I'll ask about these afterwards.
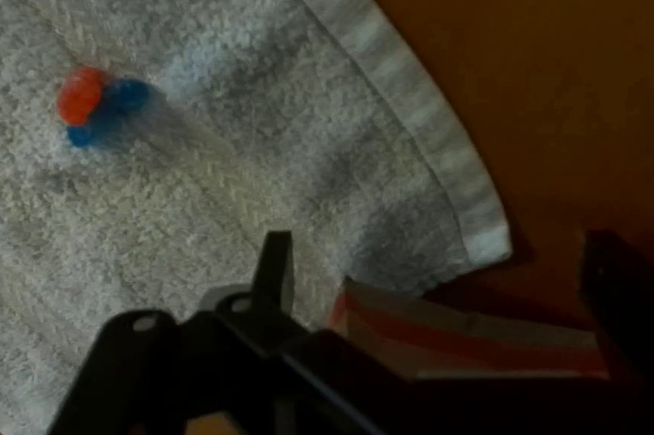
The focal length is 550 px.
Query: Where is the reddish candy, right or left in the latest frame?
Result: left
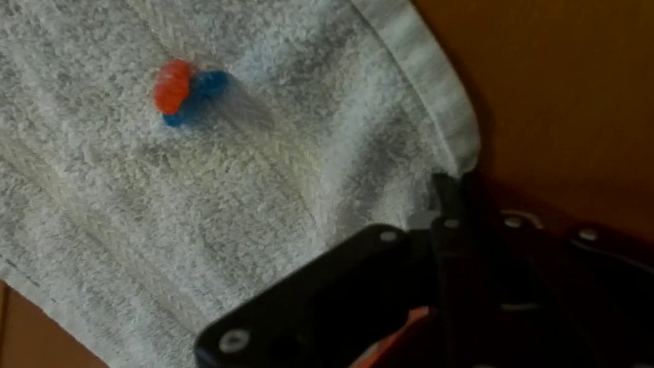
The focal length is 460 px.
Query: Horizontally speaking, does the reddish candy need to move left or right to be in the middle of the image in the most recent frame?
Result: right
